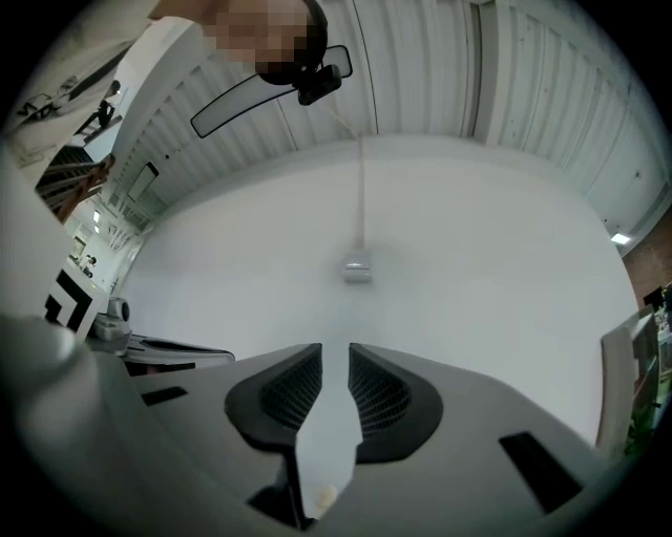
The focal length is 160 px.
Operator: Which is farther from the spot the photo was taken from, the surface at <303, 335> or the surface at <193, 305>?
Robot: surface at <193, 305>
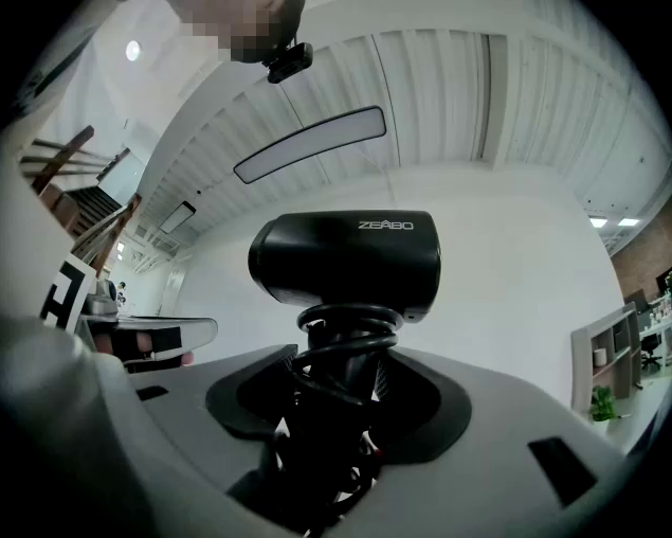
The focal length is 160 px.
Operator: Which is farther from the spot the photo was taken from, the surface at <422, 325> or the surface at <211, 273>?
Robot: surface at <211, 273>
